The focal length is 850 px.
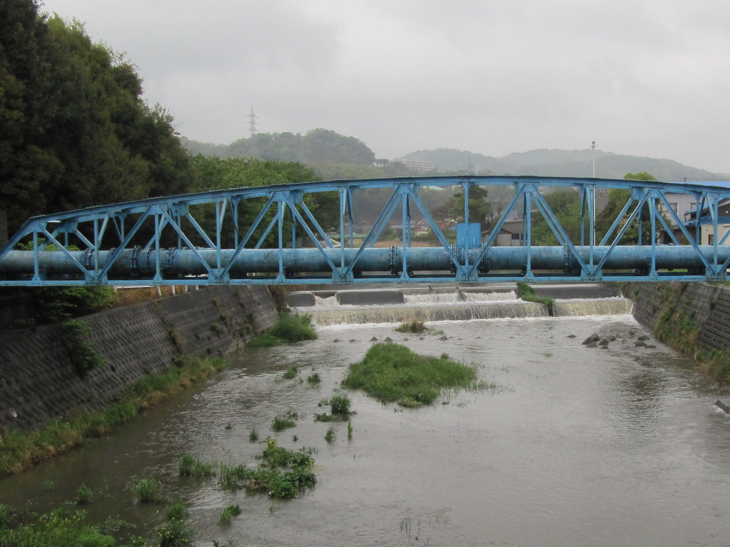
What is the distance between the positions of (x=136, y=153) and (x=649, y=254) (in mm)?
29748

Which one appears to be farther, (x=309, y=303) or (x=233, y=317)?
(x=309, y=303)

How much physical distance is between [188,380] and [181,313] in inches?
203

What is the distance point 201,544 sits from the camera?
14.0m

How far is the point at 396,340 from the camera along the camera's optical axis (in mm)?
36354

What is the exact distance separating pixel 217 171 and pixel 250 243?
5.97 metres

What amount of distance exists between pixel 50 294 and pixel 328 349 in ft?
44.0

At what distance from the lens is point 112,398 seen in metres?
23.5

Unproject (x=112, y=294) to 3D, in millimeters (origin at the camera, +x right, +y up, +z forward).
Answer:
(-7735, -696, 27583)

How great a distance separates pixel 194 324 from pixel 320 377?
6.60m

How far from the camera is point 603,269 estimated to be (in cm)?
2198

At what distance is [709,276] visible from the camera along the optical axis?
18213 mm

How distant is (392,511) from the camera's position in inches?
598

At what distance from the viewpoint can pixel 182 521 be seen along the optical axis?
1484 centimetres

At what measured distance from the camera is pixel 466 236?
1844cm

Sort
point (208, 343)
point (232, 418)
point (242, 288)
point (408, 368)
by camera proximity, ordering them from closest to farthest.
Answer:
point (232, 418) < point (408, 368) < point (208, 343) < point (242, 288)

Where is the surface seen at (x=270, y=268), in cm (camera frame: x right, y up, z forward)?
(-219, 10, 2048)

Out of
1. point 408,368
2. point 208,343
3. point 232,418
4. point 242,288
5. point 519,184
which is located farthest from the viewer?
point 242,288

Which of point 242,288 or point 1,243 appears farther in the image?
point 242,288

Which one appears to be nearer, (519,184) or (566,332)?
(519,184)

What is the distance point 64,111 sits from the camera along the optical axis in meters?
31.4

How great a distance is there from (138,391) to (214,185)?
3220cm

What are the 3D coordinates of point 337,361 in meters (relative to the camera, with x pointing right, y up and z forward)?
(-0.98, -3.25, 31.44)
